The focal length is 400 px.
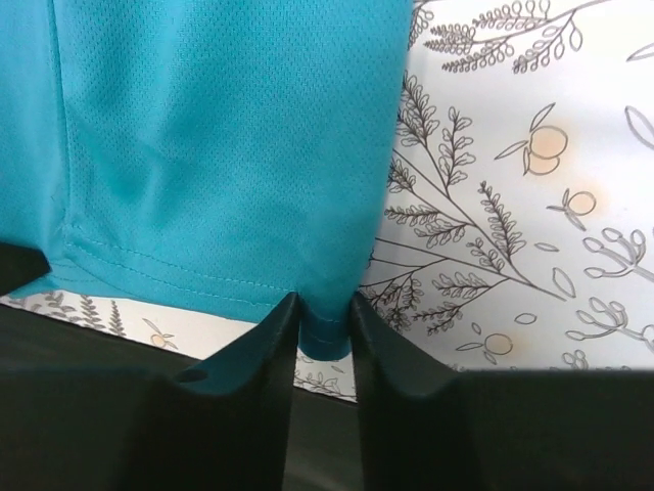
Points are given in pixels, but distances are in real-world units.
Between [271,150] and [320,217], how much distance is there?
2.7cm

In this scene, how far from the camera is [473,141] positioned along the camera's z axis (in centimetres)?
11.6

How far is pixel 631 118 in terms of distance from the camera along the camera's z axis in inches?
4.00

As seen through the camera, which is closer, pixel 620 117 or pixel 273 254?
pixel 620 117

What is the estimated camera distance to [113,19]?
0.128 metres

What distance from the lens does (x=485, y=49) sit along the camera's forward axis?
0.106 m

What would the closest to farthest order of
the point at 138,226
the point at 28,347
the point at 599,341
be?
the point at 599,341, the point at 138,226, the point at 28,347

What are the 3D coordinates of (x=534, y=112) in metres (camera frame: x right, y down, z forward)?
(0.056, -0.037, 0.108)

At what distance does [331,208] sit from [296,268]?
29 mm

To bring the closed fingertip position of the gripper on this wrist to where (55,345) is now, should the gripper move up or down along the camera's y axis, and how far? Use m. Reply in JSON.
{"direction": "down", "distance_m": 0.038}

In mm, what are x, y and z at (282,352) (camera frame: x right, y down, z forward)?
(-11, 25, 97)

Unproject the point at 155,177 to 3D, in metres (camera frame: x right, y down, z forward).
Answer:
(-0.064, -0.027, 0.148)

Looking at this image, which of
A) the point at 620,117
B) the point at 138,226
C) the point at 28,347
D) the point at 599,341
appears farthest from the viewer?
the point at 28,347

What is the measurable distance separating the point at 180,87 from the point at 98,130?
39mm

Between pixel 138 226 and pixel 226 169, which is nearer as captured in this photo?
pixel 226 169

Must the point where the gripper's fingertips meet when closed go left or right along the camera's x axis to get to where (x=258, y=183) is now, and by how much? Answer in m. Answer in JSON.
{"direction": "left", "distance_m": 0.022}

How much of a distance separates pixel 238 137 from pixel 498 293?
101 millimetres

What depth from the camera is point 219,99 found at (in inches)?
5.12

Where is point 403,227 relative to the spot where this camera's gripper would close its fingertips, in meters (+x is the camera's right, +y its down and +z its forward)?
(0.027, -0.027, -0.015)

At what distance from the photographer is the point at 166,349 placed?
8.04 inches

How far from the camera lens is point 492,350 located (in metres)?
0.141

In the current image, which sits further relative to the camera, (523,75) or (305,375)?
(305,375)

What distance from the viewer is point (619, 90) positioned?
10.0cm

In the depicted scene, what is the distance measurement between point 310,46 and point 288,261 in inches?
2.83

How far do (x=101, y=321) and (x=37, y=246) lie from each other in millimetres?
50

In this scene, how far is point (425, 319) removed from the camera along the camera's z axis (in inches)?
5.72

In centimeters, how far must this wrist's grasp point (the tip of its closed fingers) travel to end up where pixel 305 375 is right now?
4.7
